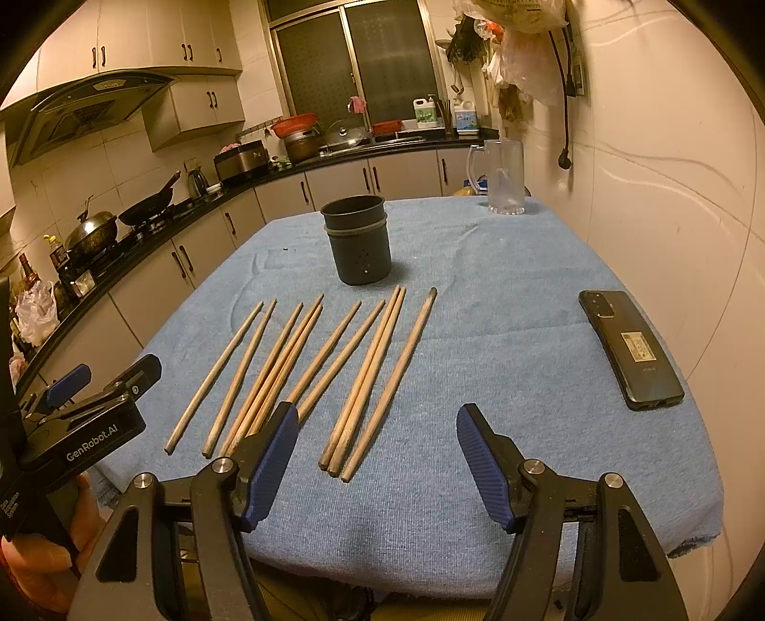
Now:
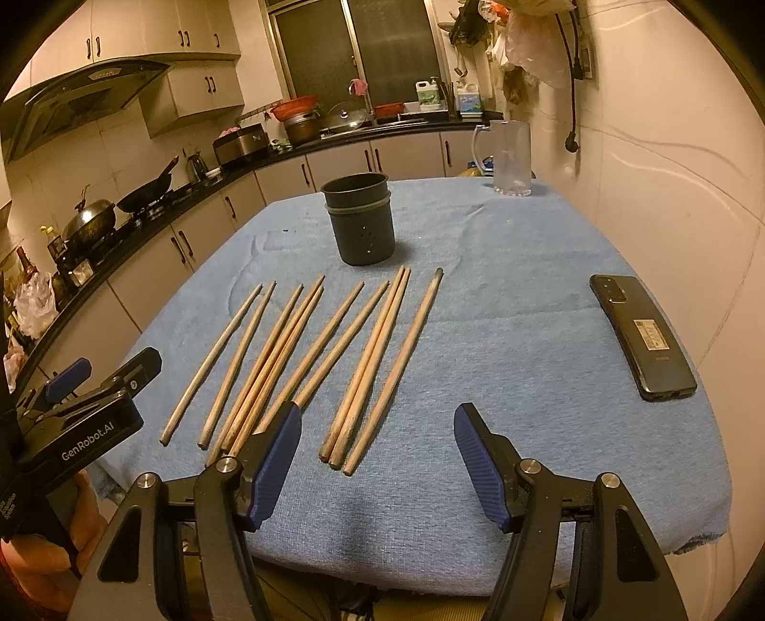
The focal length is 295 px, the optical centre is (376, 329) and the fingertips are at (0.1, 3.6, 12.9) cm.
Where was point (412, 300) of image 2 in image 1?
[407, 319]
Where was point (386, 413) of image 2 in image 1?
[381, 425]
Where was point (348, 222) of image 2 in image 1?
[346, 244]
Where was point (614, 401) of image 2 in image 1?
[601, 412]
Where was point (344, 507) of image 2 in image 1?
[342, 512]
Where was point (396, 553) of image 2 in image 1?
[391, 554]
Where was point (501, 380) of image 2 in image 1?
[492, 394]
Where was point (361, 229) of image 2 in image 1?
[358, 250]
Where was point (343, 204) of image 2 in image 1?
[341, 226]
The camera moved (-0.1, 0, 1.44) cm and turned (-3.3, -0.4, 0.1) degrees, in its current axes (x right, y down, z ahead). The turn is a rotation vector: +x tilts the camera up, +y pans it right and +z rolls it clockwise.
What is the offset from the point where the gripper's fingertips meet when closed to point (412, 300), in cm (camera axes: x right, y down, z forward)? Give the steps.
Match in image 1: (407, 319)
Lens distortion: small
Without the rotation = (407, 319) rotated by (3.3, 0.4, -0.1) degrees = (409, 302)
Disparity in x = 409 - 412 = -3 px, too small to triangulate
Estimated depth ≈ 29.4 cm
Right of the camera = (x - centre x) · depth / focal length = (412 - 376) · 29.4 / 295 = 3.6 cm
Down from the camera = (y - centre y) · depth / focal length = (300 - 329) · 29.4 / 295 = -2.9 cm
Offset = (right, down, depth) - fingertips = (3.6, -2.9, 29.4) - (0.1, 3.6, 12.9) = (3.5, -6.5, 16.5) cm
Is that point where the fingertips would close? no
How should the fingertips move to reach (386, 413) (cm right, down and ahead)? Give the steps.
Match in image 1: (381, 425)
Lens distortion: small
Without the rotation = (381, 425) rotated by (3.3, 0.4, -0.1) degrees = (383, 407)
Disparity in y = 407 - 413 = -6 px, too small to triangulate
Estimated depth ≈ 20.4 cm
Right of the camera ≈ 0.7 cm
Down from the camera ≈ 6.0 cm
Offset = (right, down, depth) - fingertips = (0.7, 6.0, 20.4) - (0.1, 3.6, 12.9) = (0.6, 2.4, 7.5) cm
Is that point where the fingertips would close? no
